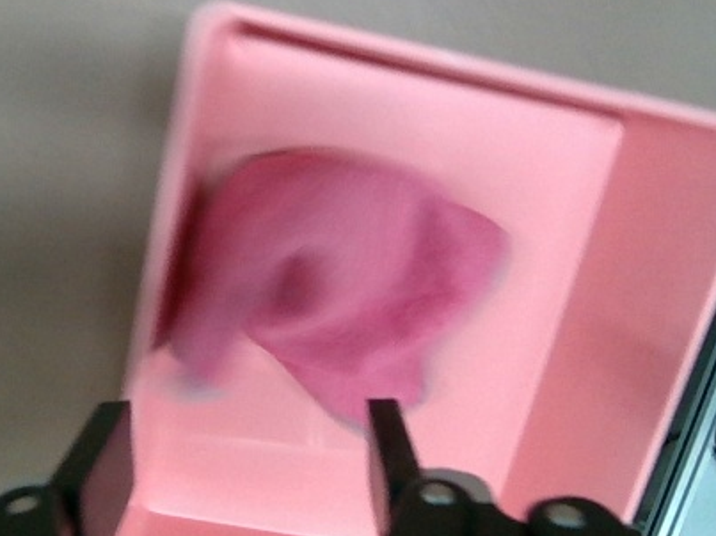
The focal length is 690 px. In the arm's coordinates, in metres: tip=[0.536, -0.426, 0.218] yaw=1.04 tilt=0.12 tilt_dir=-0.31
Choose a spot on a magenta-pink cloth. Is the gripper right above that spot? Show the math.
Magenta-pink cloth: at (327, 283)
Where the gripper would land: (260, 203)
Gap right in the picture ≈ 0.035 m
Gap up in the picture ≈ -0.044 m
Picture right, in the arm's axes = (cos(yaw), sin(yaw)) = (cos(1.04), sin(1.04)) = (0.506, 0.862)
Picture up, in the arm's axes = (-sin(yaw), cos(yaw)) = (-0.862, 0.506)
Move = gap right × picture right + gap up × picture up = 0.035 × (0.506, 0.862) + (-0.044) × (-0.862, 0.506) = (0.056, 0.008) m
Target = tip + move = (0.536, -0.426) + (0.056, 0.008) = (0.592, -0.418) m
Length of the move = √(0.056² + 0.008²) = 0.057 m
Lined up (within 0.02 m)? 0.057 ≥ 0.02, so no
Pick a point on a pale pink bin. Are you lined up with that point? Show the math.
Pale pink bin: at (684, 228)
Where the gripper would land: (260, 203)
Gap right in the picture ≈ 0.204 m
Gap up in the picture ≈ -0.006 m
Picture right, in the arm's axes = (cos(yaw), sin(yaw)) = (cos(1.04), sin(1.04)) = (0.506, 0.862)
Picture up, in the arm's axes = (-sin(yaw), cos(yaw)) = (-0.862, 0.506)
Move = gap right × picture right + gap up × picture up = 0.204 × (0.506, 0.862) + (-0.006) × (-0.862, 0.506) = (0.108, 0.173) m
Target = tip + move = (0.536, -0.426) + (0.108, 0.173) = (0.644, -0.253) m
Length of the move = √(0.108² + 0.173²) = 0.204 m
Lined up (within 0.02 m)? 0.204 ≥ 0.02, so no
